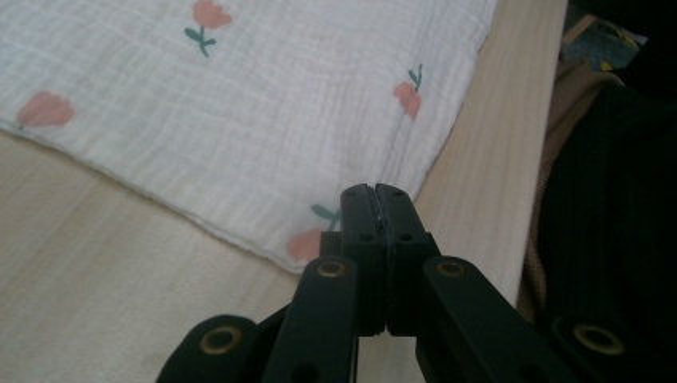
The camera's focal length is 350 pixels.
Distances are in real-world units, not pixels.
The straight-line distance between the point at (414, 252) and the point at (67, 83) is 134 millimetres.
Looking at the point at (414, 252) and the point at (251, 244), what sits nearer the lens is the point at (414, 252).
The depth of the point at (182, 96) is 131 millimetres.
